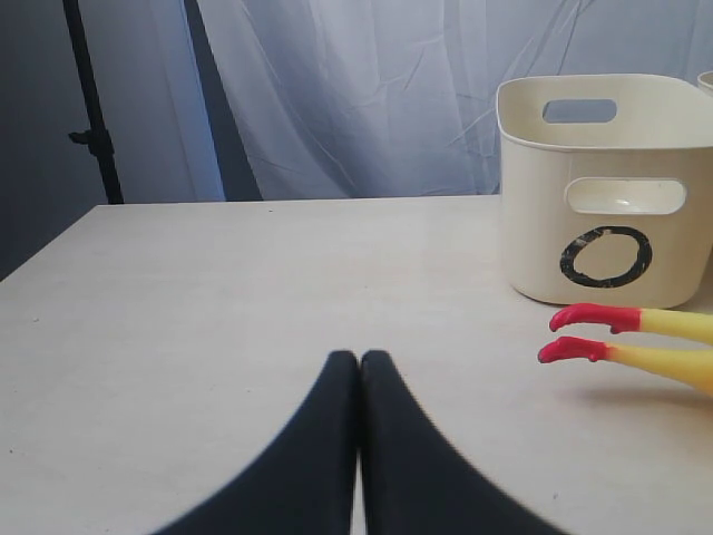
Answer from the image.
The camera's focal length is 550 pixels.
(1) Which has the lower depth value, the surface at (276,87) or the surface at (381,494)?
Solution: the surface at (381,494)
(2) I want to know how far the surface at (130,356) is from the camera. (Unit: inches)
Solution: about 17.8 in
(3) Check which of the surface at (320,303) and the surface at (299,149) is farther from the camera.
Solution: the surface at (299,149)
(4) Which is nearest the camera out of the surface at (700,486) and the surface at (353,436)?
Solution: the surface at (353,436)
